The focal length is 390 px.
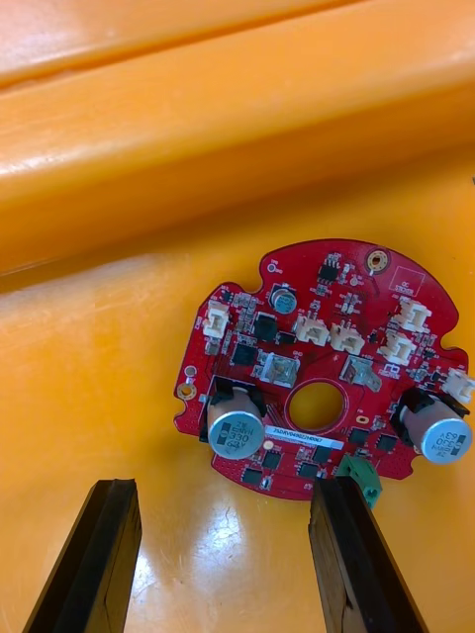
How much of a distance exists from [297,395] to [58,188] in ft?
0.314

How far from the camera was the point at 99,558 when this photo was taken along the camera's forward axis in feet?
0.252

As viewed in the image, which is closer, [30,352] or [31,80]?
[31,80]

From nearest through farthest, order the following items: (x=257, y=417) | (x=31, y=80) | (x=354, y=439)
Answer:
(x=31, y=80), (x=257, y=417), (x=354, y=439)

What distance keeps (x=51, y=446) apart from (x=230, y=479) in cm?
5.9

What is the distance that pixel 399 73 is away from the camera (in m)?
0.058

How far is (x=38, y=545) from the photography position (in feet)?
0.423

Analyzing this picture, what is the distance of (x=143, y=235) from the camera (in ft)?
0.381

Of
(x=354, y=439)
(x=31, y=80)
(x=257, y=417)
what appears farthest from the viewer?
(x=354, y=439)

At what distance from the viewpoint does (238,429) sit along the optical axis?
0.351 feet

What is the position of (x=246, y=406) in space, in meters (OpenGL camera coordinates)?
(0.005, -0.028, -0.109)

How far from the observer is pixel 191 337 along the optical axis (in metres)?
0.115

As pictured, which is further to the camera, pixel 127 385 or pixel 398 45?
pixel 127 385

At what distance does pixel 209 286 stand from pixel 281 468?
6.6 cm

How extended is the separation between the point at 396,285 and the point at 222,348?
55mm

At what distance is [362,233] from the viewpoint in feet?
0.415

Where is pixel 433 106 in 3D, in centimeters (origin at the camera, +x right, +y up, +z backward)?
(3.7, 3.6, -6.8)

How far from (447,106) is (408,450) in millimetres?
106

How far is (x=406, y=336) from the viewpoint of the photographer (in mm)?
116

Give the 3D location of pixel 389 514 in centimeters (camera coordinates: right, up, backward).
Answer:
(6.0, -7.8, -14.3)

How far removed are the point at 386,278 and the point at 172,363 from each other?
0.232 ft

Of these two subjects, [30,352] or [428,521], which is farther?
[428,521]

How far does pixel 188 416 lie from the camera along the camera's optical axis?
12.3 cm
